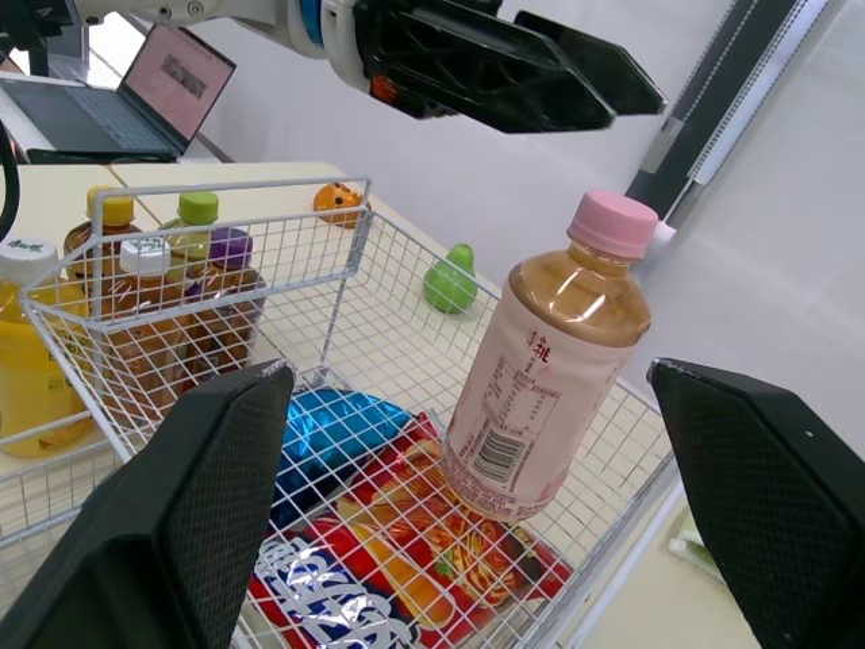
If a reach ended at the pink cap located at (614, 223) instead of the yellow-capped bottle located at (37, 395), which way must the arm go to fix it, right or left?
left

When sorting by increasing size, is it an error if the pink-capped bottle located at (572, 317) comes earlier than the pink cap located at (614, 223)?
yes

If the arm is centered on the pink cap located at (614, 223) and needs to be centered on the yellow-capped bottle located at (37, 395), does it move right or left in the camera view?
left

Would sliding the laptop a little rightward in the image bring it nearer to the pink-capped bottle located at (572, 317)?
yes

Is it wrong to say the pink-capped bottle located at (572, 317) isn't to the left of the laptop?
no

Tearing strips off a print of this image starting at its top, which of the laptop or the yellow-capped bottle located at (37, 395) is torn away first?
the laptop

